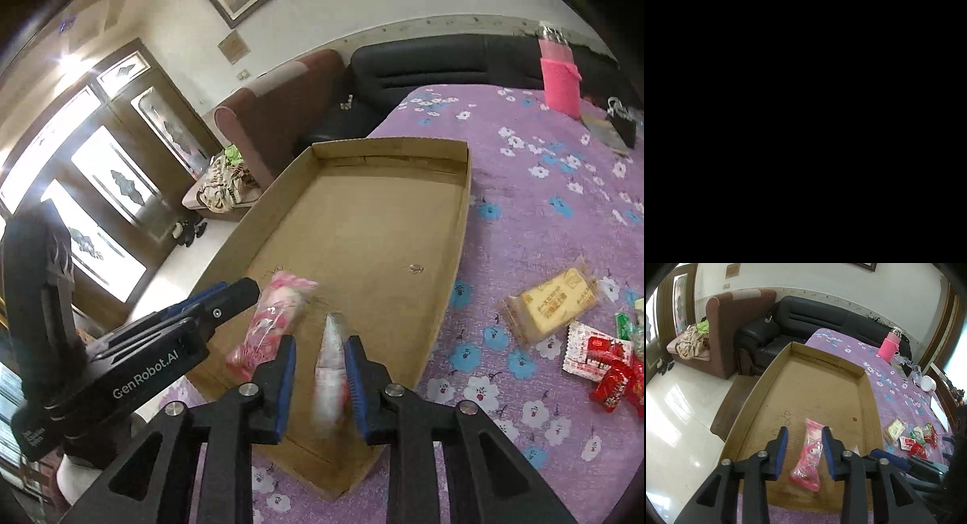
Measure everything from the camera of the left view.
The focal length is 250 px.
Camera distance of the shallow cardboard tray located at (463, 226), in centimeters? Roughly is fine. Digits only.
15
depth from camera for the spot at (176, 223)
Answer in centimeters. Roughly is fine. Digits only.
253
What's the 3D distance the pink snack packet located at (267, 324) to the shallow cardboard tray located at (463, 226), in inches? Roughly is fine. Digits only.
6
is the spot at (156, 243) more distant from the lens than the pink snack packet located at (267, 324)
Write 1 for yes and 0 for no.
1
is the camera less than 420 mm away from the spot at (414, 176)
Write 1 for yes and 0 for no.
1
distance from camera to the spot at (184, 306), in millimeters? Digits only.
146
